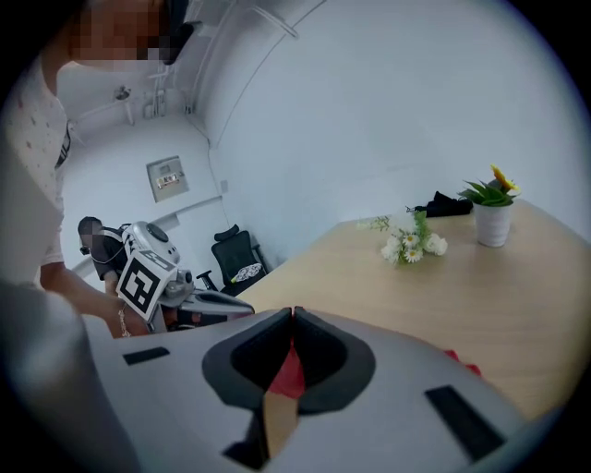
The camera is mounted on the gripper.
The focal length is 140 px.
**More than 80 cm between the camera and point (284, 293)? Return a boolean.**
false

